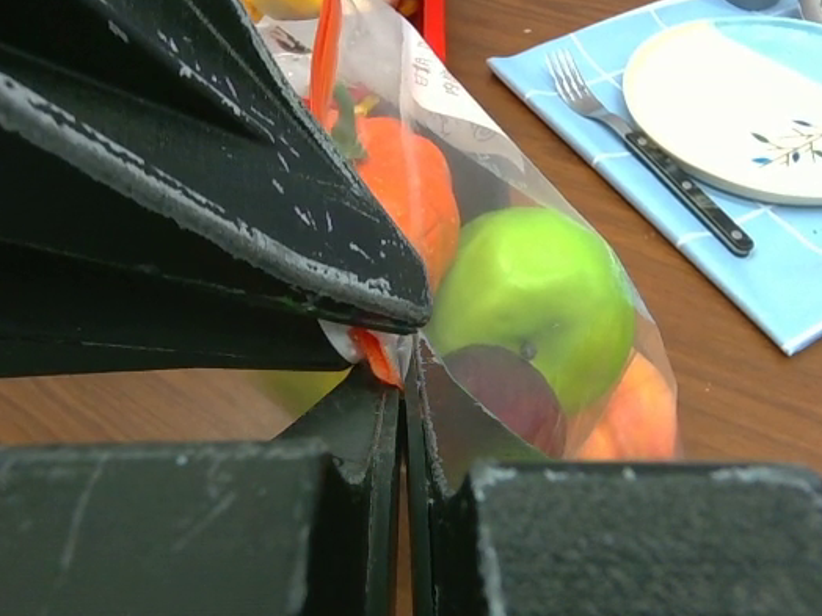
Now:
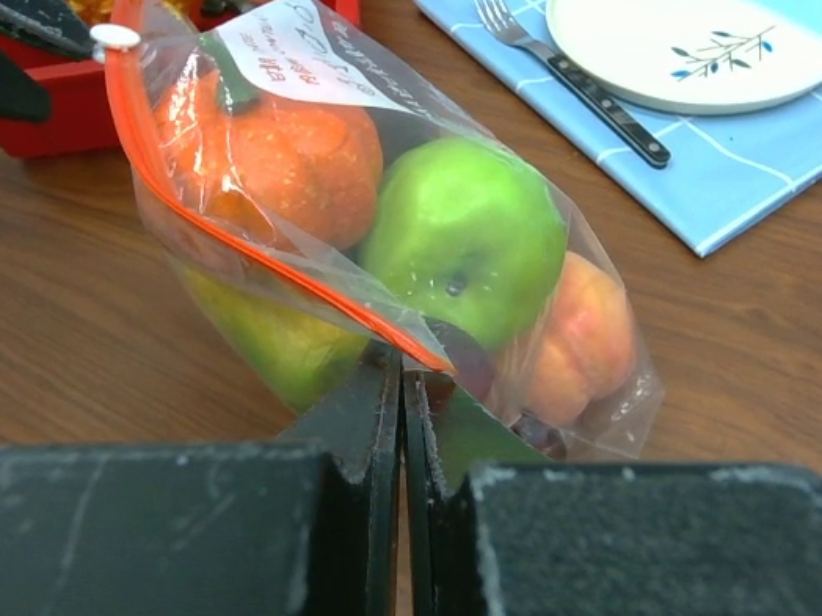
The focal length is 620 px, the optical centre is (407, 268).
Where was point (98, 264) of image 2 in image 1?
hidden
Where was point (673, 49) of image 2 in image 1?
[753, 134]
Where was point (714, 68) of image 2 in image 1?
[796, 157]
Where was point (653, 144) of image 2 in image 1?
[735, 232]
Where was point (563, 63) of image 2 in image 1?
[642, 140]
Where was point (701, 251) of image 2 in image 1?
[789, 349]
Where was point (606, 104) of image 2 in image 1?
[686, 185]
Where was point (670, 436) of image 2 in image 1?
hidden
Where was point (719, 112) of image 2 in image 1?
[802, 203]
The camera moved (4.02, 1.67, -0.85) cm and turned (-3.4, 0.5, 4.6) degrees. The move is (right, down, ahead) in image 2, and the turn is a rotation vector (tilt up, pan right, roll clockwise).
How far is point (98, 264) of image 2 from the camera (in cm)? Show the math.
Match in image 1: hidden, so can't triangulate
Estimated depth ≈ 39.0 cm
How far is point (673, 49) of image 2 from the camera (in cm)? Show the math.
Match in image 1: (753, 134)
Lens distortion: small
Corrected for the turn = (753, 134) rotated by (3.4, -0.5, -4.6) degrees = (738, 68)
Disparity in x = 738 - 673 = 65 px
Pixels from centre = 738 - 407 = 331 px
Depth = (focal length * move right - pixels from centre * move ahead) / disparity = (620 * 4.02 - 331 * (-0.85)) / 65 = (2492.4 - (-281.35)) / 65 = 2773.75 / 65 = 42.7 cm
